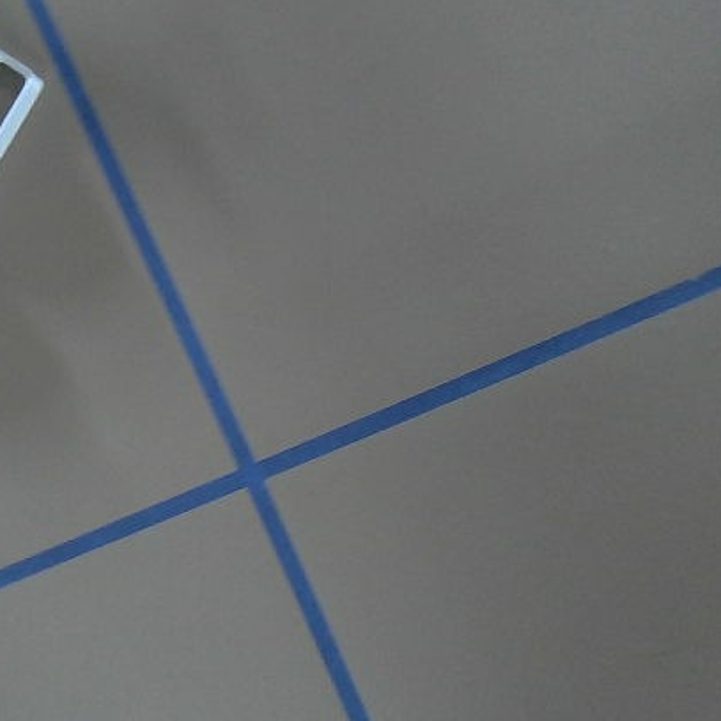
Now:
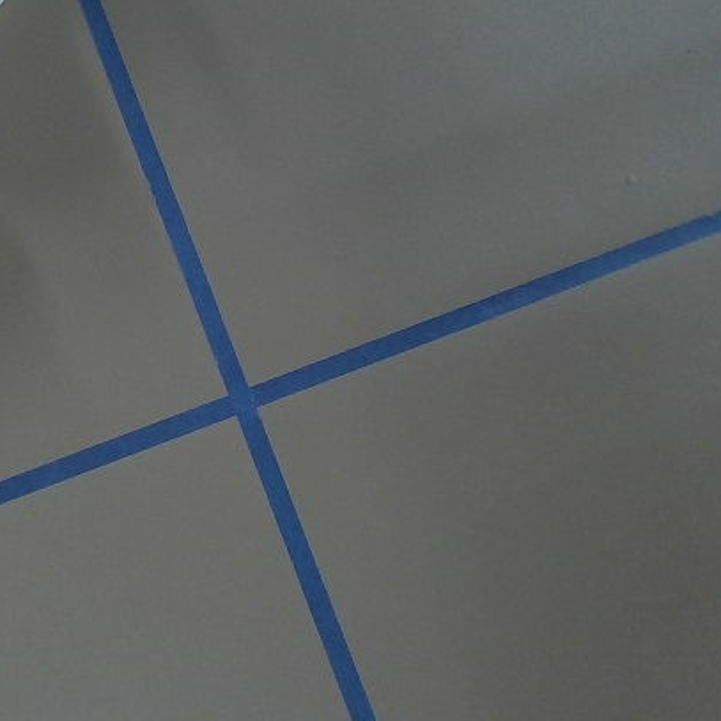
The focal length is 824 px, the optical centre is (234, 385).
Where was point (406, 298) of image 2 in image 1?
[393, 375]
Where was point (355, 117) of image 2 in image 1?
[339, 208]
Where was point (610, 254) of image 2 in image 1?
[588, 322]
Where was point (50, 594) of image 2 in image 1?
[102, 639]
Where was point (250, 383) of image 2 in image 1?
[257, 458]
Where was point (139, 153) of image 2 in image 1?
[148, 257]
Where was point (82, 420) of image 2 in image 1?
[117, 495]
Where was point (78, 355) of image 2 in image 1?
[110, 439]
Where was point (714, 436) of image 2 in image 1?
[692, 492]
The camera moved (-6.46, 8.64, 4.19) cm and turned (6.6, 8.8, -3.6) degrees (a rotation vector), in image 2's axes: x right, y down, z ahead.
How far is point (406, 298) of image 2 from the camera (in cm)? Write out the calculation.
Same point in image 1: (393, 375)
Lens distortion: small
Corrected for the turn = (393, 375) rotated by (-6.6, -8.8, 3.6) degrees = (262, 476)
Disparity in y = 476 - 298 = 178 px
Pixels from centre = 476 - 385 = 91 px
Depth = (focal length * move down - pixels from centre * move ahead) / disparity = (824 * 8.64 - 91 * 4.19) / 178 = (7119.36 - 381.29) / 178 = 6738.07 / 178 = 37.9 cm
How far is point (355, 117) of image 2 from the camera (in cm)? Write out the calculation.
Same point in image 1: (339, 208)
Lens distortion: small
Corrected for the turn = (339, 208) rotated by (-6.6, -8.8, 3.6) degrees = (219, 309)
Disparity in y = 309 - 117 = 192 px
Pixels from centre = 309 - 385 = -76 px
Depth = (focal length * move down - pixels from centre * move ahead) / disparity = (824 * 8.64 - (-76) * 4.19) / 192 = (7119.36 - (-318.44)) / 192 = 7437.8 / 192 = 38.7 cm
